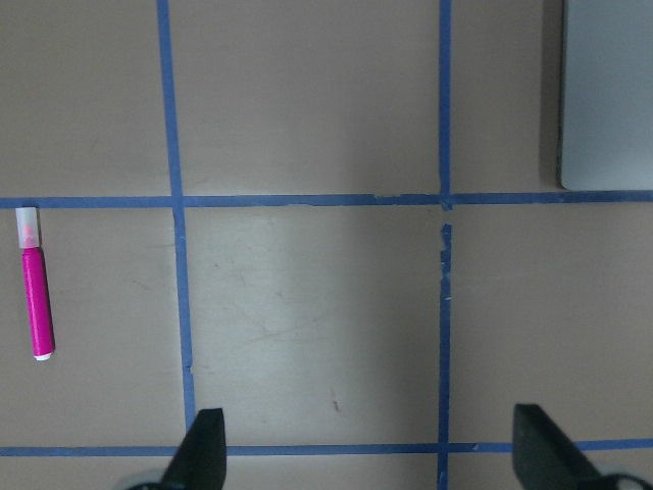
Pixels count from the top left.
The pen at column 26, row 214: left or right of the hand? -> Left
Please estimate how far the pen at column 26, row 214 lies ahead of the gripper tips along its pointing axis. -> Roughly 0.263 metres
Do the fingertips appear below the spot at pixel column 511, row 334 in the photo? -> Yes
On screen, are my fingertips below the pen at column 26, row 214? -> Yes
